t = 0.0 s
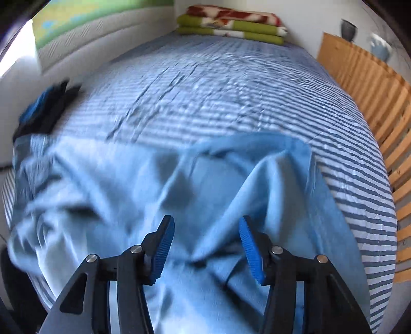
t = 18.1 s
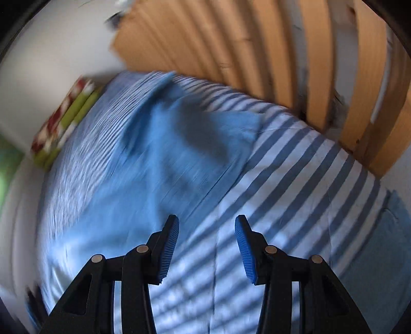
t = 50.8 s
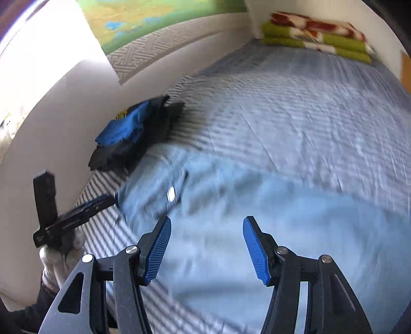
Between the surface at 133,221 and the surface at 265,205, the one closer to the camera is the surface at 265,205.
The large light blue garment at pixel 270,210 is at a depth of 22.1 centimetres.
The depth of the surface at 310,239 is 17.4 centimetres.
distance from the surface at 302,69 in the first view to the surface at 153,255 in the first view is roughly 73.4 centimetres
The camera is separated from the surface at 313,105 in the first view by 30.7 centimetres.
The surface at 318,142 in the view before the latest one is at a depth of 16.8 centimetres.
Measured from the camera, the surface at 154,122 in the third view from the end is 27.6 centimetres away.
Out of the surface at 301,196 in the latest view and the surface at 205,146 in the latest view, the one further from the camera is the surface at 205,146 in the latest view.
